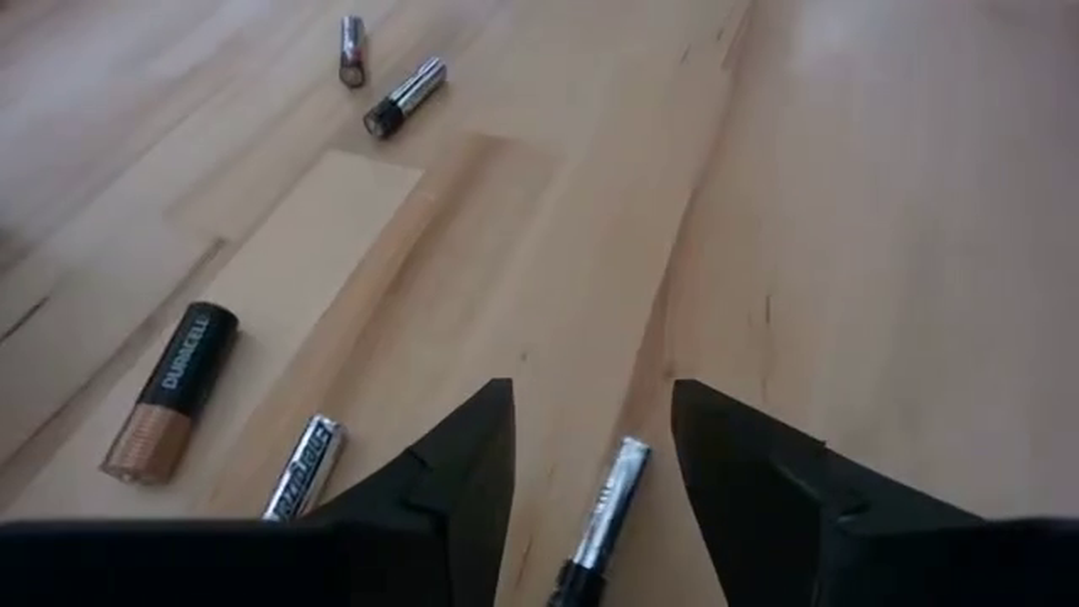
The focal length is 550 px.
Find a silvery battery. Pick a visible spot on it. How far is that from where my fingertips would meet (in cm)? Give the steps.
Where the fingertips would meet: pixel (593, 403), depth ~ 11.0 cm
Silvery battery: pixel (316, 452), depth ~ 13.4 cm
Ahead = object depth - fingertip depth = 13.4 - 11.0 = 2.4 cm
Right of the fingertips ~ -6.6 cm
Down from the fingertips ~ 1.6 cm
Total distance = sqrt(ahead**2 + right**2 + down**2) = sqrt(2.4**2 + (-6.6)**2 + 1.6**2) = 7.2 cm
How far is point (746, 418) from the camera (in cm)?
8.5
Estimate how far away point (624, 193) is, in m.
0.187
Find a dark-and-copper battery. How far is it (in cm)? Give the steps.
Pixel: (147, 447)
Edges: (130, 481), (222, 309)
Size in the image = sqrt((222 - 130)**2 + (481 - 309)**2) = 195 px
True size ~ 4.9 cm
Depth = focal length * true size / size in the image = 550 * 4.9 / 195 = 13.8 cm
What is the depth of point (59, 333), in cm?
16.7
